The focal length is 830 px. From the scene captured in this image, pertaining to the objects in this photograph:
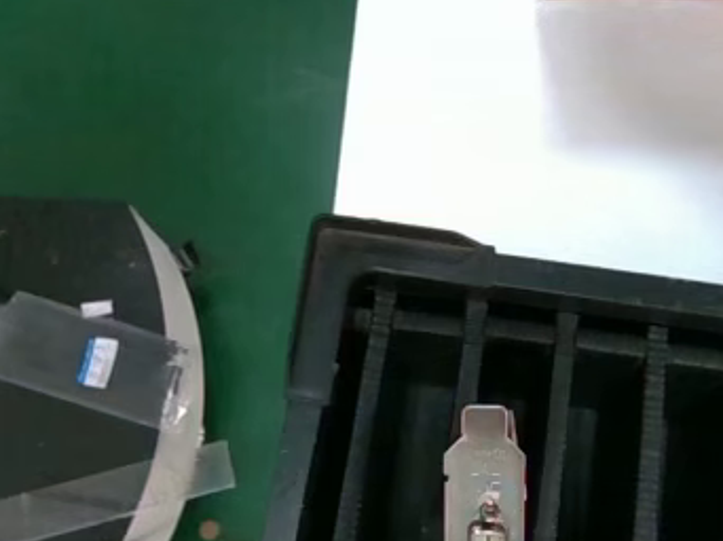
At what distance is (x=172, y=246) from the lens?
4.229ft

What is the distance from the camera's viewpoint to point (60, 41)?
143.6 cm

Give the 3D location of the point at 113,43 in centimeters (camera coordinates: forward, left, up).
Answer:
(142.4, 40.8, 37.5)

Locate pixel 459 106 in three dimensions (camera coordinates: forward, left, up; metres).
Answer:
(0.536, -0.064, 0.105)

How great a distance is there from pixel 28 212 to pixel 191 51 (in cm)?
47.5

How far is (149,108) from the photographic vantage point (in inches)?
54.08

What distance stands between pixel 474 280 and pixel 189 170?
1047 mm

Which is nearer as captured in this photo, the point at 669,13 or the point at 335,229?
the point at 335,229

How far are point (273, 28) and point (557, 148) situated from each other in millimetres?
980

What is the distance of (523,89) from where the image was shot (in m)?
0.536

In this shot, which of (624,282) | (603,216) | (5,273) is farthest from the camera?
(5,273)

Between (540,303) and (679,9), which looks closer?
(540,303)

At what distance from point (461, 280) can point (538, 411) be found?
72mm

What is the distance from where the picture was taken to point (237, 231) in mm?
1286

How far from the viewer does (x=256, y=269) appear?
1.261 metres

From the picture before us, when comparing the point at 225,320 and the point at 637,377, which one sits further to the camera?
the point at 225,320

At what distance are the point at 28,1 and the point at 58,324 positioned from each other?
73.6cm

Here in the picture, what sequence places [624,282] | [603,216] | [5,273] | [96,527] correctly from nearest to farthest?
[624,282]
[603,216]
[96,527]
[5,273]

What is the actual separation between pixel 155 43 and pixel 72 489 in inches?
30.78

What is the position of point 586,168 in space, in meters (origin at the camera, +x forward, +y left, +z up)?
(0.514, -0.142, 0.064)

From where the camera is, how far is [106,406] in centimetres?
95.7

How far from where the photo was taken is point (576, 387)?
0.389 meters

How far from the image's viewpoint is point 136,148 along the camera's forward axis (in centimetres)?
135.0
